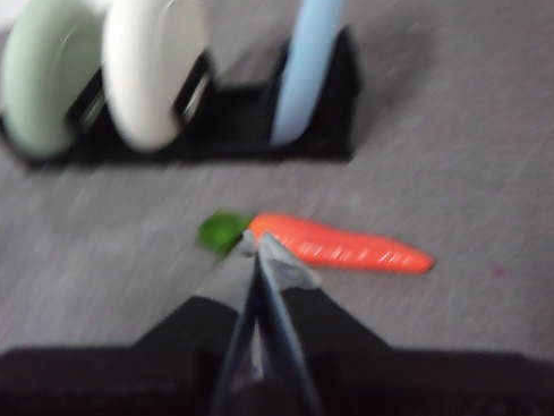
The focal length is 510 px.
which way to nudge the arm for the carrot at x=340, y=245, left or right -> In this image, the carrot at x=340, y=245 sits on the gripper's right.
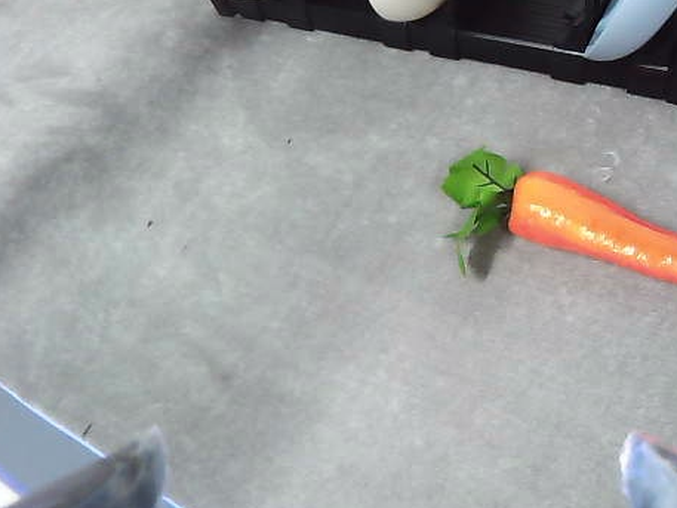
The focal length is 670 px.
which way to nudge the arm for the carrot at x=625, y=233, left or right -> In this image, the carrot at x=625, y=233 sits on the gripper's right.
